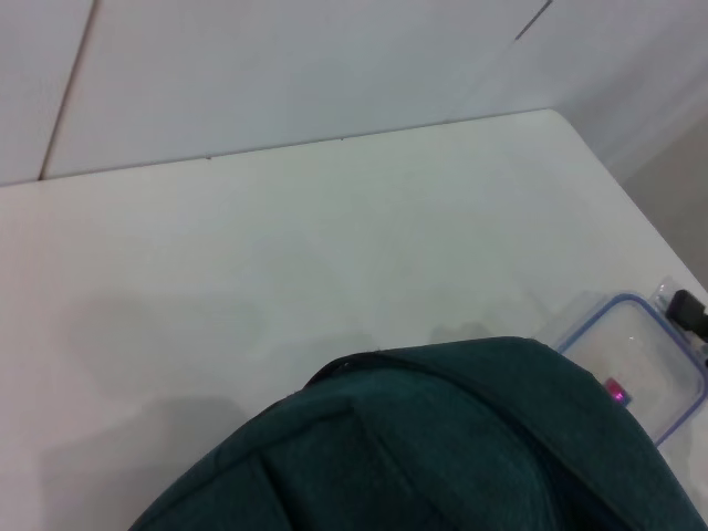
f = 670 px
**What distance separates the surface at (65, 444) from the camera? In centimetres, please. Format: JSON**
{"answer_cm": 31.6}

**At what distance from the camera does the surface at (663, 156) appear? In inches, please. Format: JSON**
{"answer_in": 61.1}

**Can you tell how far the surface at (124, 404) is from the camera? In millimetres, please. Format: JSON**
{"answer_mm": 340}

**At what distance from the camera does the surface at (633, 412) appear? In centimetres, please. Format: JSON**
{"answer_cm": 56.2}

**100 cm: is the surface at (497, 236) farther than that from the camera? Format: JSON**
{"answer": false}

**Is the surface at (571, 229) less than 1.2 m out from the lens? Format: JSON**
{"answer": true}

